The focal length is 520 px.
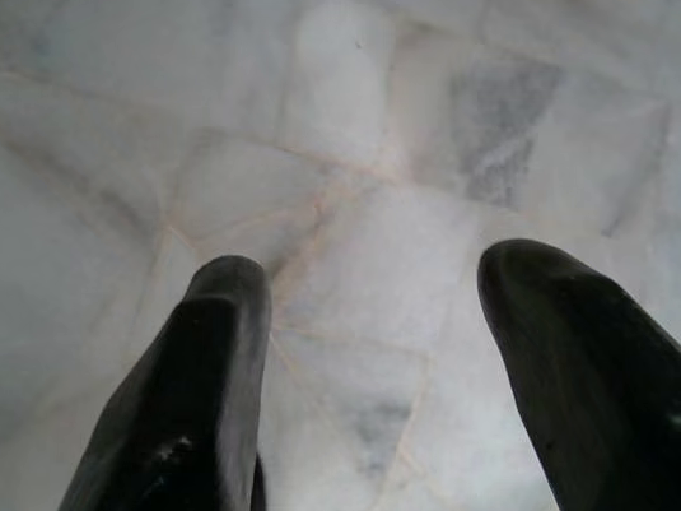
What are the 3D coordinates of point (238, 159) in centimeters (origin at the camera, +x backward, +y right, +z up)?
(-68.9, -13.9, 12.9)

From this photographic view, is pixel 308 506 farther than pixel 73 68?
No

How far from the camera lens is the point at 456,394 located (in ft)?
2.20

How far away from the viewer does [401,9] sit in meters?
0.79

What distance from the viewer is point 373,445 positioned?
64.6 centimetres

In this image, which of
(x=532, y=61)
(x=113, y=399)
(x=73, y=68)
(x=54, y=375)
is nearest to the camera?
(x=113, y=399)

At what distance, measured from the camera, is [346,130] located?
72.0 cm

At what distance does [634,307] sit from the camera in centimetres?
7.3

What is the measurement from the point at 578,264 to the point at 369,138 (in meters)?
0.66

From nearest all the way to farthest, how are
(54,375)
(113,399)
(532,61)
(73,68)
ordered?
1. (113,399)
2. (54,375)
3. (73,68)
4. (532,61)

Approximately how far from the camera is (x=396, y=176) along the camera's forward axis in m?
0.72

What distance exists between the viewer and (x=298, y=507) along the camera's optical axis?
62.0 centimetres

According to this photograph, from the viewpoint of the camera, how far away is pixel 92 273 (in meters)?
0.63

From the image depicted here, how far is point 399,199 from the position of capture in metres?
0.71

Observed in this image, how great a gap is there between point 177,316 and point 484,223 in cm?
69.0

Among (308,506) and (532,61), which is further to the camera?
(532,61)

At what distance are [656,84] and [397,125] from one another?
445 mm

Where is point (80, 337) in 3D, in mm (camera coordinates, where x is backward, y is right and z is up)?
(-617, -324, -102)

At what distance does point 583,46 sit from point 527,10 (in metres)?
0.10

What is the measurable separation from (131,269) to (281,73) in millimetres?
342

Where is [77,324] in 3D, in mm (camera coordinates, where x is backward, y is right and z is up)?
(-619, -330, -86)

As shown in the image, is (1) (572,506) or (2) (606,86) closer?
(1) (572,506)

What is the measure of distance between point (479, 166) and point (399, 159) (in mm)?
117
